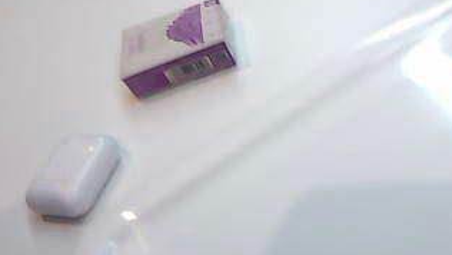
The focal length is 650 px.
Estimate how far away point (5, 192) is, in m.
0.430
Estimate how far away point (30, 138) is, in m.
0.462
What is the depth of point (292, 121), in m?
0.175
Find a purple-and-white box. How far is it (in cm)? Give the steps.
Location: (173, 49)
Endpoints: (121, 67), (225, 31)
Span in the image = sqrt((225 - 121)^2 + (67 - 31)^2) = 110 px
Actual span ≈ 7.5 cm
Distance = focal length * actual span / span in the image = 650 * 7.5 / 110 = 44.3 cm
